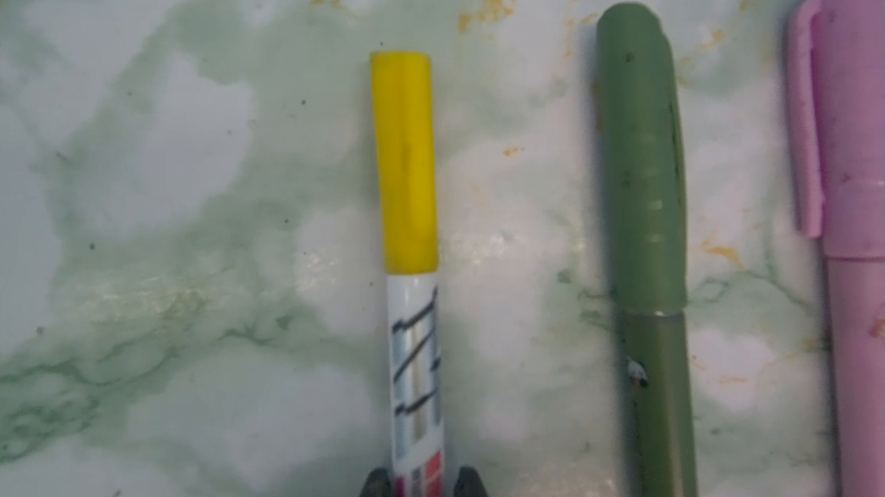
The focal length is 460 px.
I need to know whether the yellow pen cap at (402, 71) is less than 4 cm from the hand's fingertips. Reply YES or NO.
NO
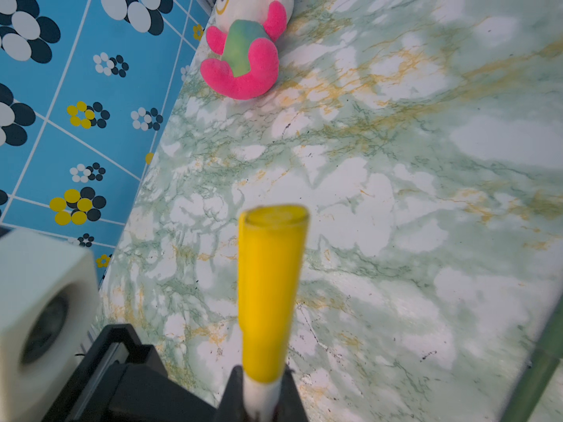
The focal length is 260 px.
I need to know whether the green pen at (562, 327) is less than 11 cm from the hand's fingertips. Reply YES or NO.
NO
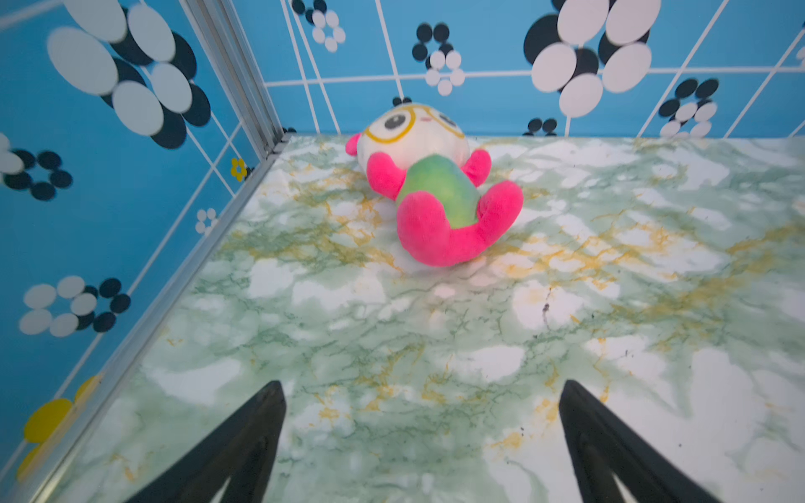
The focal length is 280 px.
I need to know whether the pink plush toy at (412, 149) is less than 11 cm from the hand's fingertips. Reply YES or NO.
NO
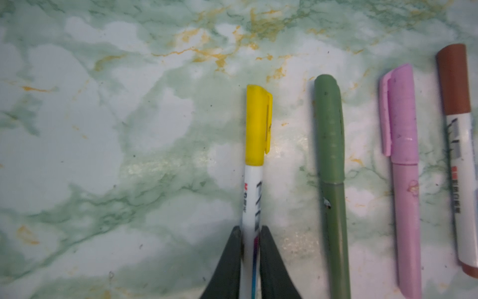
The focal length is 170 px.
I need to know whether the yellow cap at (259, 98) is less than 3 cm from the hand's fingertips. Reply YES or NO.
NO
